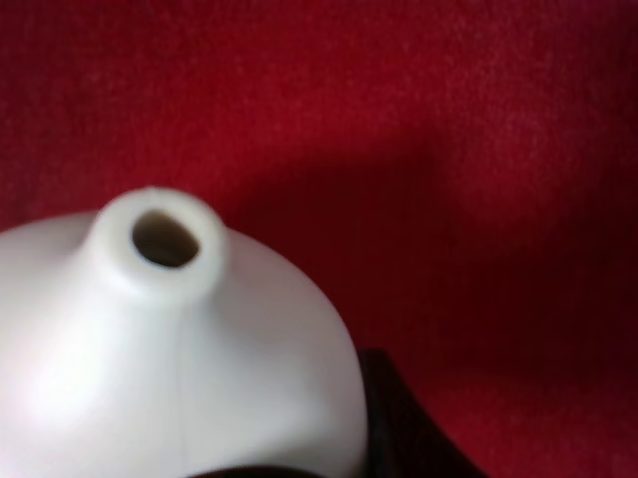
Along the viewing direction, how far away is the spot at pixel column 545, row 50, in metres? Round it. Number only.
0.16
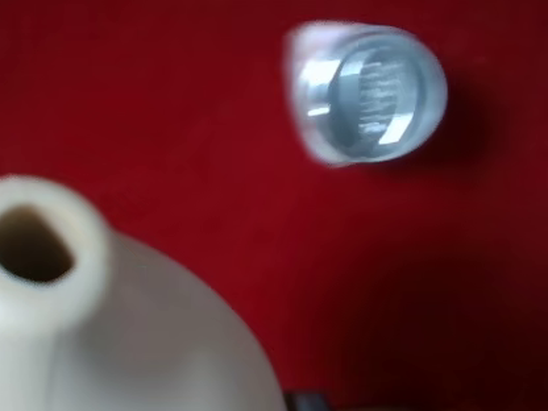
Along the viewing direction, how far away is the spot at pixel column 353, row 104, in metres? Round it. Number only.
0.20
